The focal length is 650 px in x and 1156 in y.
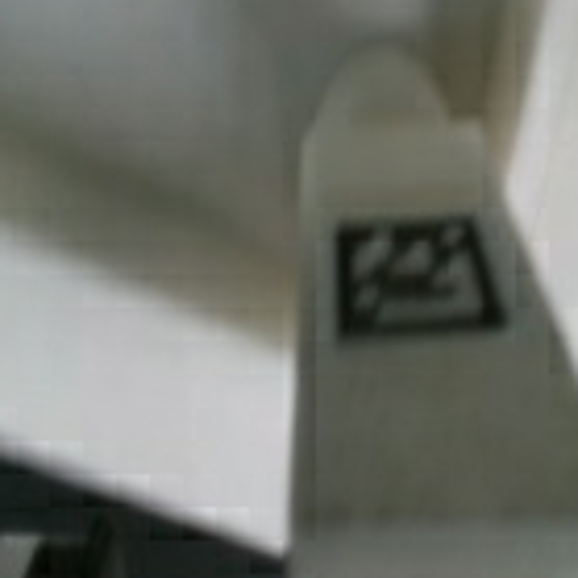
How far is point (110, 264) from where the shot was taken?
133 millimetres

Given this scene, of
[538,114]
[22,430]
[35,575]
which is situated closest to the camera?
[35,575]

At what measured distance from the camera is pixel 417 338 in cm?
7.3

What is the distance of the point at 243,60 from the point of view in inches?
5.60

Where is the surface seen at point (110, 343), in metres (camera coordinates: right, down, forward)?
(-0.034, 0.006, 0.130)

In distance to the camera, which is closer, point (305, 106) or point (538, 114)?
point (538, 114)

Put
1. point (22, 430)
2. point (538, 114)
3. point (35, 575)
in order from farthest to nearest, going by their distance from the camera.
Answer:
1. point (22, 430)
2. point (538, 114)
3. point (35, 575)

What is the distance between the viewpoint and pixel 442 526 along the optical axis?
0.057 m

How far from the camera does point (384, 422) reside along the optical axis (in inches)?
2.56

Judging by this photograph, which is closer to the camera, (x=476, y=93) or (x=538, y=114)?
(x=538, y=114)

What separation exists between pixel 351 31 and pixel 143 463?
6.6 cm

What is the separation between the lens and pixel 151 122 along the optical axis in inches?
5.77

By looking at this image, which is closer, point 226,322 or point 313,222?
point 313,222

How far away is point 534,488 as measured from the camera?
0.059m

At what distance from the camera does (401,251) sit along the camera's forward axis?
8.5 cm

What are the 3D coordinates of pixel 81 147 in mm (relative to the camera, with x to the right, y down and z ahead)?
(-45, -18, 149)

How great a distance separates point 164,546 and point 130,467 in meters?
0.045

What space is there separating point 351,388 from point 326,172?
36 millimetres

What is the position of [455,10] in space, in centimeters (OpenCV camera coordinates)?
(3.6, -3.4, 13.7)

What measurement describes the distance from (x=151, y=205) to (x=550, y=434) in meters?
0.106

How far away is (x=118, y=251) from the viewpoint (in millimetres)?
137

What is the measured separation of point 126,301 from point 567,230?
0.275 feet

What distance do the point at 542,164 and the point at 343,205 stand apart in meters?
0.046
